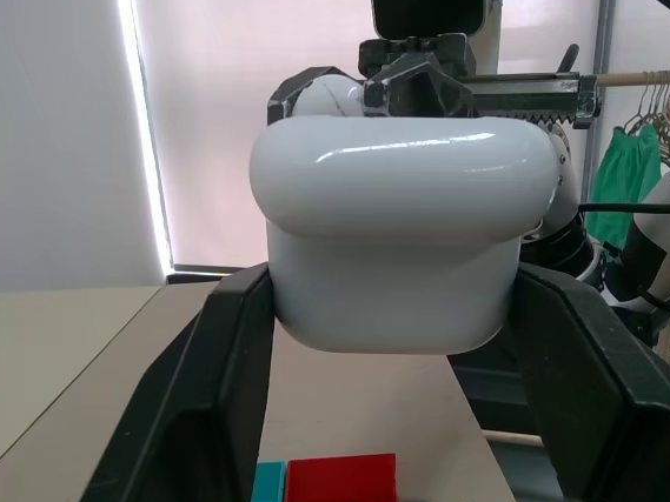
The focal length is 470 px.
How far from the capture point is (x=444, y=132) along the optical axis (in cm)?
7.5

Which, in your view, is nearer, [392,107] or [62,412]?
[392,107]

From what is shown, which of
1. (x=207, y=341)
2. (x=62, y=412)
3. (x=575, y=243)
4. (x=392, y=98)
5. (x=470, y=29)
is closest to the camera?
(x=207, y=341)

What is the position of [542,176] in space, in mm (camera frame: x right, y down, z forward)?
(34, -12, 74)

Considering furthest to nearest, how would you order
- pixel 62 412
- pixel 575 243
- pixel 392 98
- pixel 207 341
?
pixel 62 412 → pixel 575 243 → pixel 392 98 → pixel 207 341

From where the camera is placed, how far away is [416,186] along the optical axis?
7.3 cm

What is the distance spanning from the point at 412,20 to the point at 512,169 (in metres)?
0.118

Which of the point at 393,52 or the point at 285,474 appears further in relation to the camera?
the point at 285,474

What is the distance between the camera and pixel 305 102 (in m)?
0.103

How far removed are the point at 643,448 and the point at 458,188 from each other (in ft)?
0.145

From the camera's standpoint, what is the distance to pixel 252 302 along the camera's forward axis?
8.3cm

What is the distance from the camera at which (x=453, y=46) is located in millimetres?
161

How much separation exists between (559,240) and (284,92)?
0.789 feet

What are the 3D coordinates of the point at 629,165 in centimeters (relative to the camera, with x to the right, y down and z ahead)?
(67.6, -19.8, 103.4)

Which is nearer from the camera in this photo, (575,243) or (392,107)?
(392,107)

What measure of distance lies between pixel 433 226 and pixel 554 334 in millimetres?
27

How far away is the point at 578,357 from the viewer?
68 millimetres

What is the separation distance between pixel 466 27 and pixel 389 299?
11.8 cm

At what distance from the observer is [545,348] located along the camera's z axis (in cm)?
8.0

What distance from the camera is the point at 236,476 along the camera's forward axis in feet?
0.218

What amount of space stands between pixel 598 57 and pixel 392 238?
4.019 ft

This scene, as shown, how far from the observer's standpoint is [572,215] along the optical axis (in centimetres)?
28.1

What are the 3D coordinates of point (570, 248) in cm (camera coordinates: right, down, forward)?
(15.4, -0.2, 29.7)
